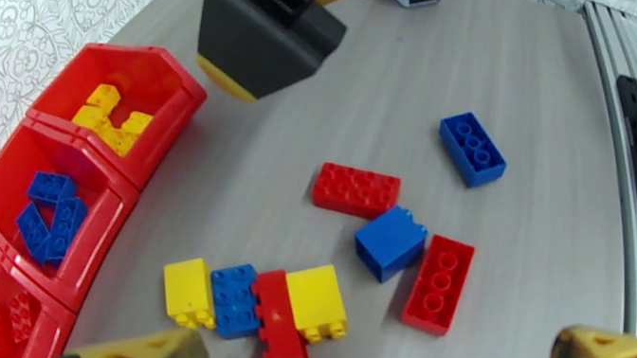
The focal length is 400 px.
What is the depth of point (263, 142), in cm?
35.4
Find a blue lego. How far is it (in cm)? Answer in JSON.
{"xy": [391, 241], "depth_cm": 26.1}
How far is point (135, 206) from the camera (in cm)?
31.1
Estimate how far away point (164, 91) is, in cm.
36.1
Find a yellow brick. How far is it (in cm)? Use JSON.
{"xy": [314, 290], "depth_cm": 24.0}
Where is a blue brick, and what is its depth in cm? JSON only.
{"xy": [480, 164], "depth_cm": 31.3}
